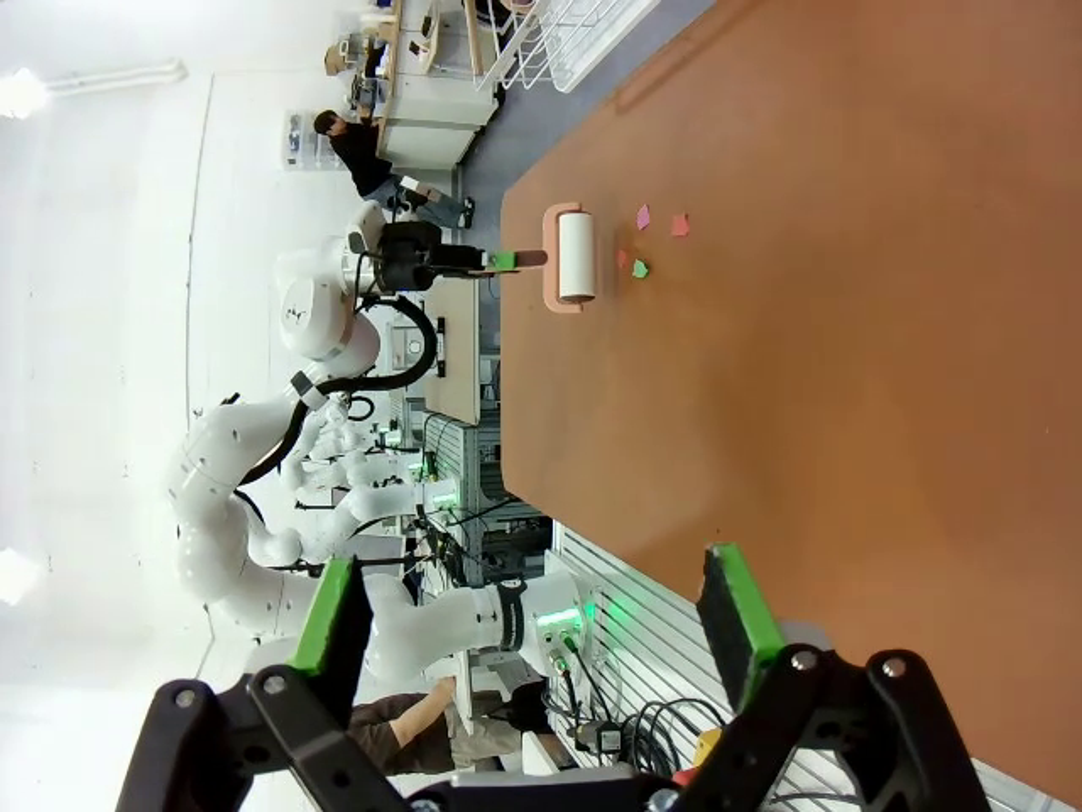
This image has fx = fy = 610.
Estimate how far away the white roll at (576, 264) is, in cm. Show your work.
True size ≈ 11.0 cm
Edge pixels: (576, 213), (576, 301)
Size in the image = 301 - 213 = 88 px
Depth = focal length · true size / size in the image = 610 · 11.0 / 88 = 76.2 cm
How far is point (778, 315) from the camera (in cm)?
47.2
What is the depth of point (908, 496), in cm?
34.8
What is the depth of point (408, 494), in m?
2.606
